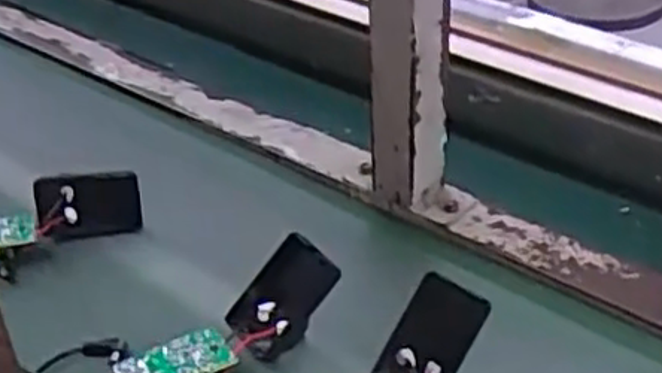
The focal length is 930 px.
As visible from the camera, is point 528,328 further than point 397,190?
No

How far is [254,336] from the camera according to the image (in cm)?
56.2

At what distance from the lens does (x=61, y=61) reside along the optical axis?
0.978 m

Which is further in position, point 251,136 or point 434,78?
point 251,136

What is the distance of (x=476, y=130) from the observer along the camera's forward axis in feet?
2.572

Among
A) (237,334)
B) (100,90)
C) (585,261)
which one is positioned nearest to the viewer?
(237,334)

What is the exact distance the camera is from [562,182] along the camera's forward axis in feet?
2.479

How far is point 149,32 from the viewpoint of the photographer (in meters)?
1.046

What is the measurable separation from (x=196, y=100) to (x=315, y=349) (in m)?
0.354

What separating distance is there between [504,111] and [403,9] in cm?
19.0

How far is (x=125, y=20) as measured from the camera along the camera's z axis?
107.1 centimetres

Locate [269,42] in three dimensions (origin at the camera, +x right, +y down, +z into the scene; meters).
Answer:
(-0.064, -0.151, 1.007)

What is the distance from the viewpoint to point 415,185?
2.256ft

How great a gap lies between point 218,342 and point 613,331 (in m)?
0.247

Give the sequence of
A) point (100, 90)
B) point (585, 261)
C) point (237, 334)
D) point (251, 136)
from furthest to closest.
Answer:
point (100, 90)
point (251, 136)
point (585, 261)
point (237, 334)

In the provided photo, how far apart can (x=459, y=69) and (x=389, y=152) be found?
0.124 metres

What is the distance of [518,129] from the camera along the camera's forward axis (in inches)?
30.61

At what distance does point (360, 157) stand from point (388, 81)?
11.2cm

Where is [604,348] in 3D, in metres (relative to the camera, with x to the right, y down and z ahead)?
(0.170, 0.100, 0.567)

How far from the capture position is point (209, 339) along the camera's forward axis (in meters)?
0.553

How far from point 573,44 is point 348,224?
289mm

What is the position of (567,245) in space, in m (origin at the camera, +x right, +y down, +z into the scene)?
(0.166, 0.041, 0.648)

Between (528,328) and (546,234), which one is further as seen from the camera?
(546,234)
